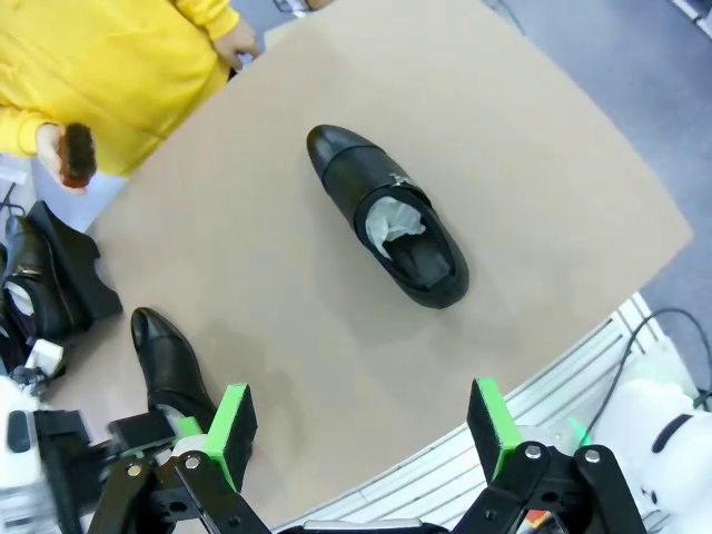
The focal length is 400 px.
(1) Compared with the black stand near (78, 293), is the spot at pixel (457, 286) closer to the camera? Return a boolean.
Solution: true
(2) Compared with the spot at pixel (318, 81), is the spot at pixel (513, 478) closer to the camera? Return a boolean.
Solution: true
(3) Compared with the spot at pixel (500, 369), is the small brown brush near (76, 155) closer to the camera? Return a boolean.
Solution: false
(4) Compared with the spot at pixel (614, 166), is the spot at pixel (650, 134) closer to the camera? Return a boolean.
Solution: false
